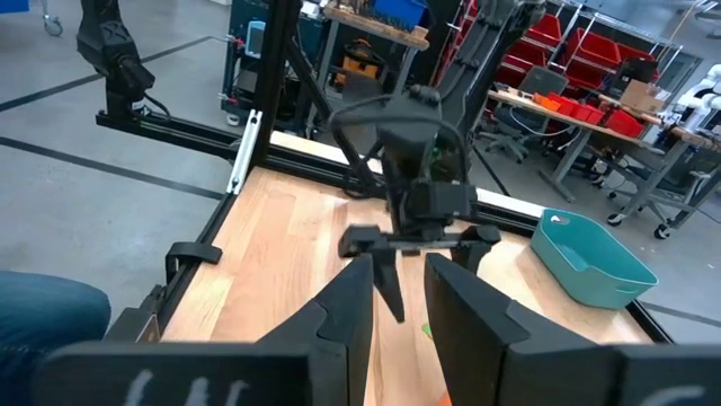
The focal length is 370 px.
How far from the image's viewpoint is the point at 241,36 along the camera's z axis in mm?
2397

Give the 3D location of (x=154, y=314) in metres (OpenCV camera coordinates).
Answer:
(-0.195, 0.103, 0.338)

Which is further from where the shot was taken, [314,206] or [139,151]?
[139,151]

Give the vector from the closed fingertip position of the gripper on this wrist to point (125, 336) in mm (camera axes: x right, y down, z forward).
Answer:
(-201, 88, 180)

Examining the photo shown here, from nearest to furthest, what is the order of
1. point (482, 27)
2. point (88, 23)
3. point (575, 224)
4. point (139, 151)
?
1. point (482, 27)
2. point (88, 23)
3. point (575, 224)
4. point (139, 151)

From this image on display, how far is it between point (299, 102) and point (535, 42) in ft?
9.74

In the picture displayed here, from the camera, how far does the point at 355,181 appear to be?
0.71m

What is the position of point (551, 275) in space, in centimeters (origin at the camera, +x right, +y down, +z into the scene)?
(34.5, 13.0, 66.0)

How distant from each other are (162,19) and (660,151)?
17.884 feet

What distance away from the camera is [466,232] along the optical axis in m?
0.42

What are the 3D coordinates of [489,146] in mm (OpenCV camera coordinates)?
(1370, -630, 3922)

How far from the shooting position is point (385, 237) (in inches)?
14.73

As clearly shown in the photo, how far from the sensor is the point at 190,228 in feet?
5.48

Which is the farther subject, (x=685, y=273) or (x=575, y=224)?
(x=685, y=273)

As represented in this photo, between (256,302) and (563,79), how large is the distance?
3939mm

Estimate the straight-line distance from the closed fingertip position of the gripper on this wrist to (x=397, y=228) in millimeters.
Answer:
298

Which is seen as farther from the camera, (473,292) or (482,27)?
(482,27)

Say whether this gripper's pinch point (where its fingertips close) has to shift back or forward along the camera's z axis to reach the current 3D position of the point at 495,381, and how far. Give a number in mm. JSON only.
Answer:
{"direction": "back", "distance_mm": 48}

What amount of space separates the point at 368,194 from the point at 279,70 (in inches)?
10.77

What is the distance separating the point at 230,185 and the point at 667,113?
3.69 m

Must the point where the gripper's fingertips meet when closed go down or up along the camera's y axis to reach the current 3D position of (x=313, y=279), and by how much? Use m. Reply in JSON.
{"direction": "down", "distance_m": 0.080}

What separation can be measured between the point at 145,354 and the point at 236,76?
2924mm

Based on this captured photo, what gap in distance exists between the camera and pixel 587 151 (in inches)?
147.25

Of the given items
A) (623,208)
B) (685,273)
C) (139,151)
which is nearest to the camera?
(139,151)

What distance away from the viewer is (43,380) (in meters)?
0.04

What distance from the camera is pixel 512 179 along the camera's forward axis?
347.7 cm

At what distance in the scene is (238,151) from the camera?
2.159 feet
